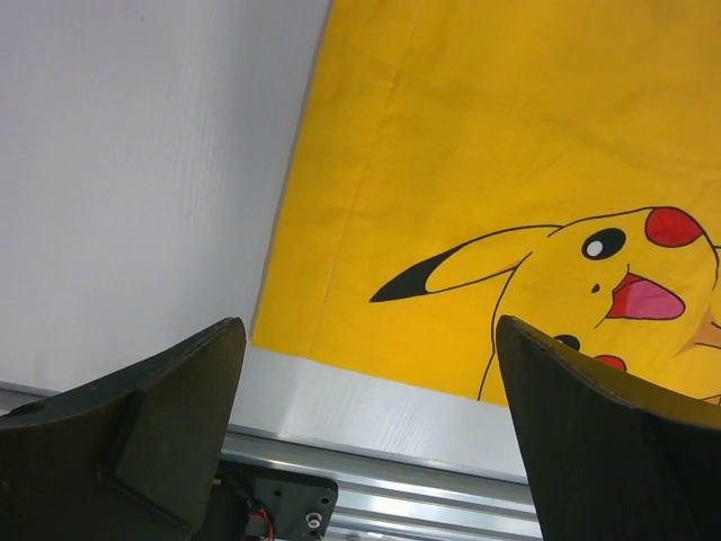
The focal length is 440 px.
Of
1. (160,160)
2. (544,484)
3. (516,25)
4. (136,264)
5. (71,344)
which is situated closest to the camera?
(544,484)

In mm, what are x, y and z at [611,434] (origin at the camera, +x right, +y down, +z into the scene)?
(44, 29, 78)

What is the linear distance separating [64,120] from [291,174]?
0.431ft

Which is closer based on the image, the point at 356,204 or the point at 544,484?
the point at 544,484

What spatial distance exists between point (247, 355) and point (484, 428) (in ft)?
0.65

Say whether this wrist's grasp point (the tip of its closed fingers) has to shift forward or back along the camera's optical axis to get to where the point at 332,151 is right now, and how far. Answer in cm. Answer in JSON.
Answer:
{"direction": "forward", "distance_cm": 11.2}

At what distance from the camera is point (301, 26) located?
0.23 m

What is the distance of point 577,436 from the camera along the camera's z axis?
9.1cm

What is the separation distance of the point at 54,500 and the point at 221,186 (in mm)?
225

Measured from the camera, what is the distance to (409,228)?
0.928ft

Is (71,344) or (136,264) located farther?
(71,344)

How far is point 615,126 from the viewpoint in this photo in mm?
263

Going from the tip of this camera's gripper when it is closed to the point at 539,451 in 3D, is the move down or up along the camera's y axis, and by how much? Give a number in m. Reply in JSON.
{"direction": "down", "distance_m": 0.027}

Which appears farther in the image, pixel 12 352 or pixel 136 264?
pixel 12 352

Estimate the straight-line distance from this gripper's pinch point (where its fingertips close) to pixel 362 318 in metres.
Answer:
0.16

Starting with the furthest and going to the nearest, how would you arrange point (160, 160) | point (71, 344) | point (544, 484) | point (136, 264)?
point (71, 344), point (136, 264), point (160, 160), point (544, 484)

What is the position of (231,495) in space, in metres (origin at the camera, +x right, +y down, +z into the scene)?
(-0.106, 0.177, 0.344)

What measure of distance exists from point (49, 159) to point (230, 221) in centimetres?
11.0

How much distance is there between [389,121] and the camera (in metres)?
0.26

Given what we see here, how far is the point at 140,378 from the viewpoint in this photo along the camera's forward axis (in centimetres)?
9.2

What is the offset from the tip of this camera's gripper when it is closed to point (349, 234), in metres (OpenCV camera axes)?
(-0.011, -0.042, 0.134)

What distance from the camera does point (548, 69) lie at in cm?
24.9

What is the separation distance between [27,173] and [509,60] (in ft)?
0.95

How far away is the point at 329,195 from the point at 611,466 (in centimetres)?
22.1

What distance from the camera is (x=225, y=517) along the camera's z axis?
32.5 centimetres

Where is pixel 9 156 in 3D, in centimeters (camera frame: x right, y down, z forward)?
(-21.0, -6.8, 25.6)

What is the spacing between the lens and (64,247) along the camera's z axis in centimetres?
27.9
